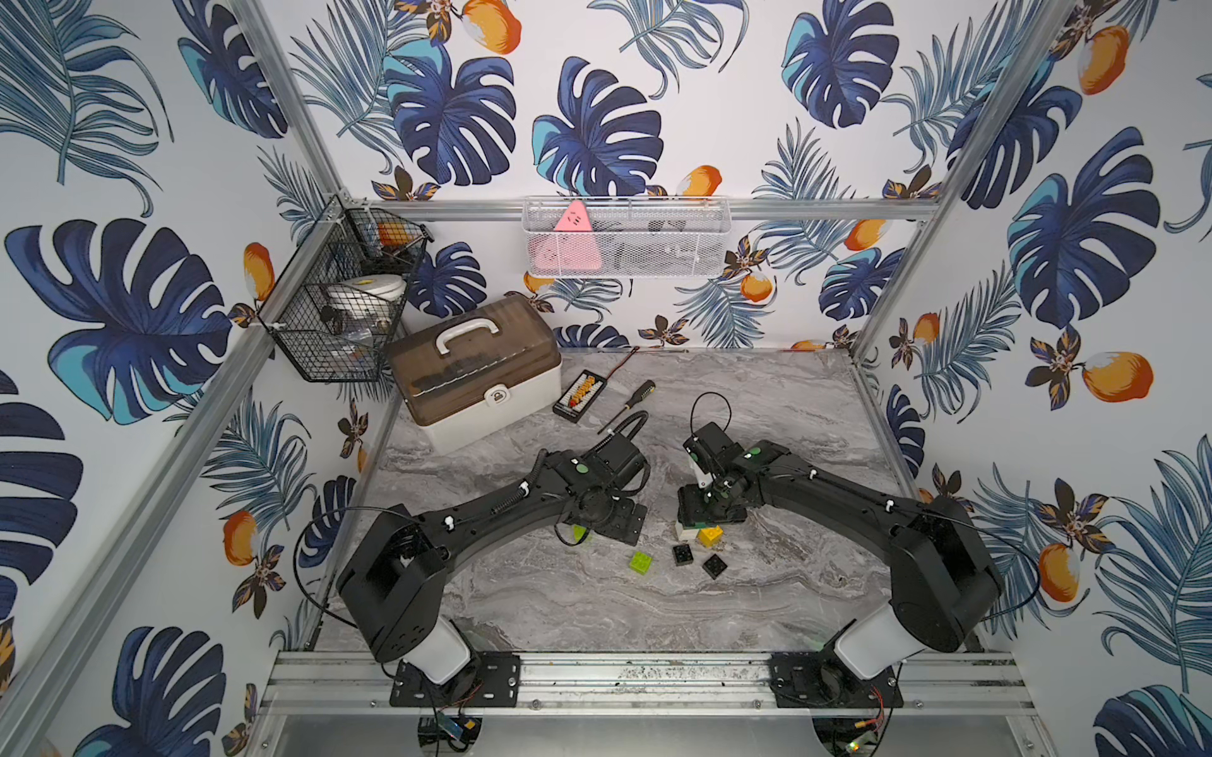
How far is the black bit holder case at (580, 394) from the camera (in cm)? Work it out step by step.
Physical span ≈ 13.4 cm
Opposite edges: (564, 416), (596, 373)
Span in pixels = √((596 - 564)² + (416 - 373)²) = 54 px
Focal length ≈ 470 px
Depth = focal length · physical span / span in pixels = 470 · 13.4 / 54 = 116.6 cm
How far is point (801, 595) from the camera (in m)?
0.85
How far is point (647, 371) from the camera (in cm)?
119.2
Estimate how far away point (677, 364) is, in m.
1.21
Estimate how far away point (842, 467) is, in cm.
101.8
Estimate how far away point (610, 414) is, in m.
1.11
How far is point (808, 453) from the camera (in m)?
1.04
